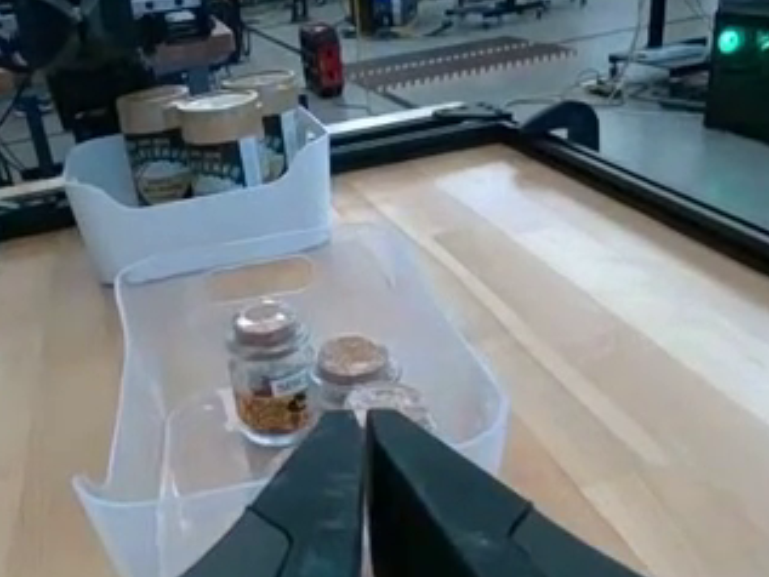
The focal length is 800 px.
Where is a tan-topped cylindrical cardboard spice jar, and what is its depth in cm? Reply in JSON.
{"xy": [221, 115], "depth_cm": 58.3}
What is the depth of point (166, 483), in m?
0.359
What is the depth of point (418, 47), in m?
4.767
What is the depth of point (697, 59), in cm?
390.5
